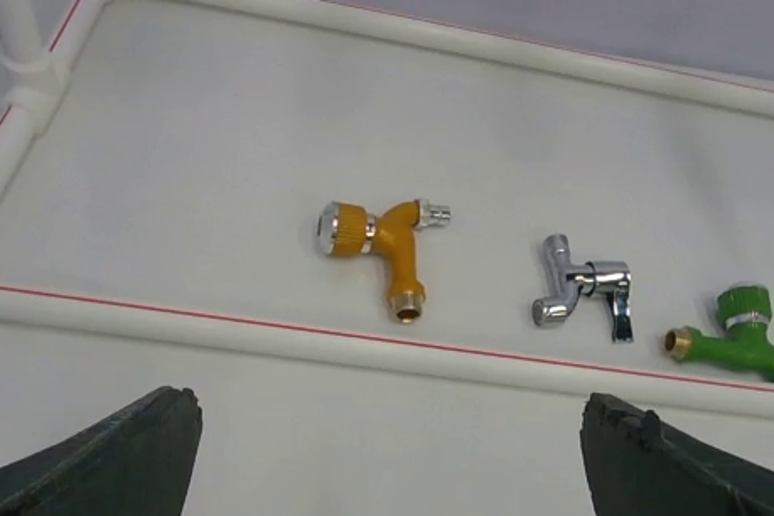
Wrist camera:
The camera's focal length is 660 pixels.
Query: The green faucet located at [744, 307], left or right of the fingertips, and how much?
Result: 0.268 m to the right.
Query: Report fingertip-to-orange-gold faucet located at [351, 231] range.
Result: Roughly 0.326 m.
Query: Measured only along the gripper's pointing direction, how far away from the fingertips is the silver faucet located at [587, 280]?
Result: Roughly 0.264 m.
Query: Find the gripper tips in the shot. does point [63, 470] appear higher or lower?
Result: Lower.
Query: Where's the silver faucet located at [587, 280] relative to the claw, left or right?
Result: Right.
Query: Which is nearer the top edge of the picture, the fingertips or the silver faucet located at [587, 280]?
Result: The silver faucet located at [587, 280].
